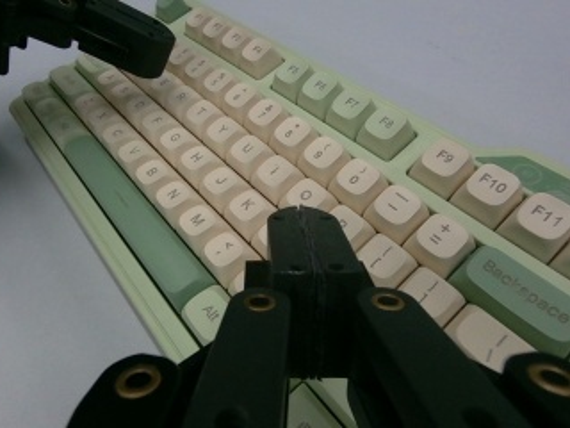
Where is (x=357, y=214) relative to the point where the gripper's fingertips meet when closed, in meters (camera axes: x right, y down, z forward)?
(0.024, -0.006, 0.032)

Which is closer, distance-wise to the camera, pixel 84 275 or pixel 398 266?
pixel 398 266

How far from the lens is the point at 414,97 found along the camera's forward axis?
0.225 metres

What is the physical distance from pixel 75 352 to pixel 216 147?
0.108 meters

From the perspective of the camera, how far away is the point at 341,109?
171mm

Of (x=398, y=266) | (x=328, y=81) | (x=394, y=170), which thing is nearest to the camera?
(x=398, y=266)

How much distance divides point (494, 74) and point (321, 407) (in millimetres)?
209

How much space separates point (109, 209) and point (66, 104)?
0.321ft

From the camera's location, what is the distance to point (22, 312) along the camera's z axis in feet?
0.564

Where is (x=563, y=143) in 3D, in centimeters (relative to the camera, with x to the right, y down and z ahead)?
(13.5, -3.4, 19.4)

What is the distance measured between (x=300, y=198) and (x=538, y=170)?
3.52 inches

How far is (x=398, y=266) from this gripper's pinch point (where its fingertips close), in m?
0.041

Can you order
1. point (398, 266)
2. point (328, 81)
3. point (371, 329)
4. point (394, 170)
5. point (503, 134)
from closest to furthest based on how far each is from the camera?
point (371, 329)
point (398, 266)
point (394, 170)
point (328, 81)
point (503, 134)

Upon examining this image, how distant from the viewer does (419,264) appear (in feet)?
0.446

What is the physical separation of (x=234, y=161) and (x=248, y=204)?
2.6 cm

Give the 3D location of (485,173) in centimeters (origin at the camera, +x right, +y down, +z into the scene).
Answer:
(7.1, -1.4, 14.0)

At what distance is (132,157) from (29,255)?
7.6 centimetres

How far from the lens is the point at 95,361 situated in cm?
15.5

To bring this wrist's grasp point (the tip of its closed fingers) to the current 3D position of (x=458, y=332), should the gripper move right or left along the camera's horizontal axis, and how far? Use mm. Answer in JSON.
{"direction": "right", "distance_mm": 49}

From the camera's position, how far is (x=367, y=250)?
13.7 cm

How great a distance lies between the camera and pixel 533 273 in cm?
12.1

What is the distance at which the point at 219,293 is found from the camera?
0.138 metres

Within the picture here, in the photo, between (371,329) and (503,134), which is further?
(503,134)

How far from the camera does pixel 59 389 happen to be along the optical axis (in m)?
0.150

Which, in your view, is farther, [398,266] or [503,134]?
[503,134]

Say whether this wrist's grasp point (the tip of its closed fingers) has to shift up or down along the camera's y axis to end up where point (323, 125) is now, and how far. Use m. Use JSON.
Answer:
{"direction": "up", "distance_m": 0.046}

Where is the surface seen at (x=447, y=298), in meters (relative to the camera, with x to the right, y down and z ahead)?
(0.051, 0.026, 0.123)
